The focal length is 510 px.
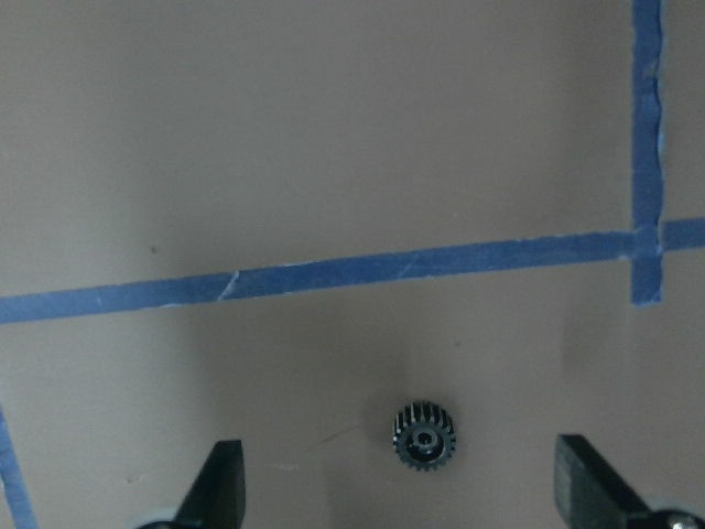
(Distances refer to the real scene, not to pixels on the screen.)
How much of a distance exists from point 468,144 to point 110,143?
0.117m

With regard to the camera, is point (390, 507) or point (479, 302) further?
point (390, 507)

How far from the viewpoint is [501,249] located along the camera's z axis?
0.168 metres

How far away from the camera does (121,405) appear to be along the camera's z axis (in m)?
0.192

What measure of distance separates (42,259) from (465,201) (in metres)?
0.148

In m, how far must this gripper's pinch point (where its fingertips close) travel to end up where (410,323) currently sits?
0.042

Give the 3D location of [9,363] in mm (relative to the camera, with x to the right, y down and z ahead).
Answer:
(-130, 36, 191)

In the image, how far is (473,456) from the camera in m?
0.188

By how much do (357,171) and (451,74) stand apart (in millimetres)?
41

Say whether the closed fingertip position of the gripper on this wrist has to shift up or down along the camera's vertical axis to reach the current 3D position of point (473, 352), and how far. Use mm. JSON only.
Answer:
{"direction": "up", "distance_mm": 28}

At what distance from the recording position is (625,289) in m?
0.169

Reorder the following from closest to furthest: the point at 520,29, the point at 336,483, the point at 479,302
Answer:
1. the point at 520,29
2. the point at 479,302
3. the point at 336,483

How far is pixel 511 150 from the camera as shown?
0.527ft

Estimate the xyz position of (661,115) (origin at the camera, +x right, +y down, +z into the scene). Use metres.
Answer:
(0.093, -0.046, 0.155)

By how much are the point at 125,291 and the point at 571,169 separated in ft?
0.511

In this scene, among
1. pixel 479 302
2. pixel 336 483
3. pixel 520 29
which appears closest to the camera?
pixel 520 29

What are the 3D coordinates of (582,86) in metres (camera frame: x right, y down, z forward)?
(0.069, -0.055, 0.155)

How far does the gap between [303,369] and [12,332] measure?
4.26 inches

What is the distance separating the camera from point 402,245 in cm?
17.0

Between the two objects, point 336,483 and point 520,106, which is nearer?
point 520,106

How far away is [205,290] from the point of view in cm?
17.9

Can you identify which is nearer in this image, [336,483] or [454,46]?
[454,46]

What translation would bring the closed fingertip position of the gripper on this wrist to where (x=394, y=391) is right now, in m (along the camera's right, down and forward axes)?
(0.002, -0.012, 0.023)

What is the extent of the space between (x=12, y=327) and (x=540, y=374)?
191mm

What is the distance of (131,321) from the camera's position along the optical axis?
7.22 inches

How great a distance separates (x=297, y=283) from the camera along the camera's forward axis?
0.176 meters

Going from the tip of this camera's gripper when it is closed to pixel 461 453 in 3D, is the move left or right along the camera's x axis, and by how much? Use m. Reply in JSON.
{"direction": "right", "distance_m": 0.026}
